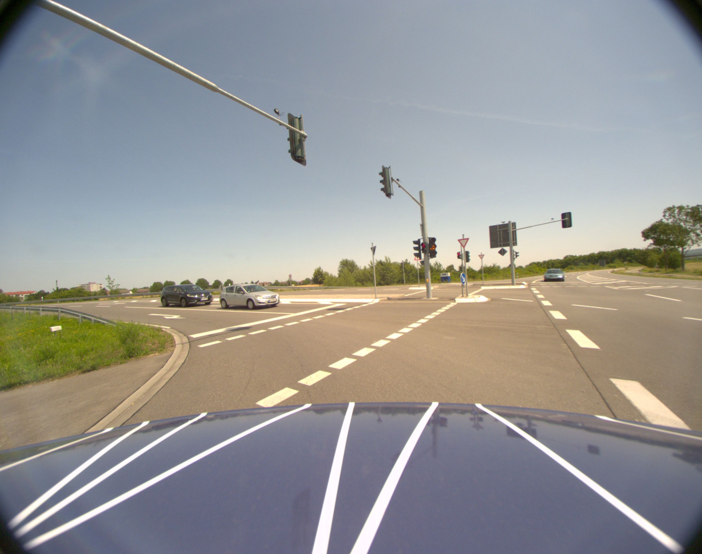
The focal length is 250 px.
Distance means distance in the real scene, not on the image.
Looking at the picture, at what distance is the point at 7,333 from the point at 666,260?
10126 cm

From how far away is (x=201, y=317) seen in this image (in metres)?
13.3

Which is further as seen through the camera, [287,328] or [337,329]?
[287,328]

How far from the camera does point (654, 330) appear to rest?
617 centimetres

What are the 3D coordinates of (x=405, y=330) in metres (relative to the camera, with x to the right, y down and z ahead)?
(1.61, 1.54, 7.46)

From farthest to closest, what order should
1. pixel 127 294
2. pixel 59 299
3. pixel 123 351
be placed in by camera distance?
pixel 59 299
pixel 127 294
pixel 123 351

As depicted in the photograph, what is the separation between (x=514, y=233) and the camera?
76.8 ft

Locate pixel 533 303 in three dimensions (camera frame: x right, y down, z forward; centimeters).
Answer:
(858, 112, 1169)

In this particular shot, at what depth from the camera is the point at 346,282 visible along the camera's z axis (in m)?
45.2

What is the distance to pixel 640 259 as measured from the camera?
248 ft

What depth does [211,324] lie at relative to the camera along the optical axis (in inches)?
405

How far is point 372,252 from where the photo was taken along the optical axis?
14590 millimetres

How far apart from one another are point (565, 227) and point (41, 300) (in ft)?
252

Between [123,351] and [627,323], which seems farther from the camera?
[627,323]

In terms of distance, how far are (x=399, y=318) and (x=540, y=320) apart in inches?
176

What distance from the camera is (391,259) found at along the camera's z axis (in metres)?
44.4

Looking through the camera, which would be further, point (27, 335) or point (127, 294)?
point (127, 294)

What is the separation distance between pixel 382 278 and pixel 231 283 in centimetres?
2489

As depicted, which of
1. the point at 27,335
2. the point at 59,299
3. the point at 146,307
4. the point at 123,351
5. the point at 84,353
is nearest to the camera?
the point at 123,351

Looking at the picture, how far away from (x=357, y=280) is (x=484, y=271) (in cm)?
3733

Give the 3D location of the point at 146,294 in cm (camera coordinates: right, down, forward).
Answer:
(-2985, 211, 3565)

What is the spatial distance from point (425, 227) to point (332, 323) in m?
8.03

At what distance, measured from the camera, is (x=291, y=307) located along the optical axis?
14.7 metres
